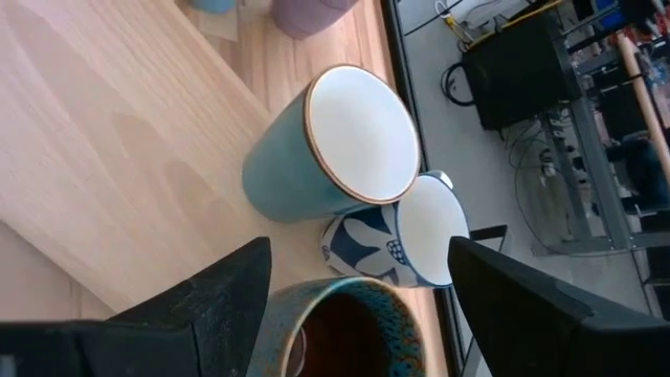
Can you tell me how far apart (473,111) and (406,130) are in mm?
2392

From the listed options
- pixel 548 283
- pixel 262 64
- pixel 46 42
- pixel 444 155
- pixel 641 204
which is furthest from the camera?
pixel 641 204

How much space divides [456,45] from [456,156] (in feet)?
3.112

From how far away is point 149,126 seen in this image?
25.6 centimetres

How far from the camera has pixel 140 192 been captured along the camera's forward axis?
9.54 inches

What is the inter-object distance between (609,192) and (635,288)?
2300 millimetres

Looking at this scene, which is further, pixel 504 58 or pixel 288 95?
pixel 504 58

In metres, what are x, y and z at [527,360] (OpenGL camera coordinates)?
(0.041, -0.036, -0.071)

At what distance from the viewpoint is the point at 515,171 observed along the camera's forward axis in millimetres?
2554

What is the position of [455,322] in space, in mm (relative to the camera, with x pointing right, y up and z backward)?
(168, -177, -461)

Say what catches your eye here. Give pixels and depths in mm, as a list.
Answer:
- grey-blue mug [335, 147]: 203 mm
- white patterned mug [403, 241]: 234 mm
- dark-glazed mug [335, 330]: 252 mm

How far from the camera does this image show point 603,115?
2382 millimetres

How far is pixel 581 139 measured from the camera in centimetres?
226.0

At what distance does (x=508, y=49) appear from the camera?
2.165 m

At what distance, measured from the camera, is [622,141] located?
96.25 inches

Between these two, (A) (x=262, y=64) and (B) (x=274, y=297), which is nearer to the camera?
(B) (x=274, y=297)

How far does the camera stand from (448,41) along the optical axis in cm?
243.3

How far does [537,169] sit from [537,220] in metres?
0.480
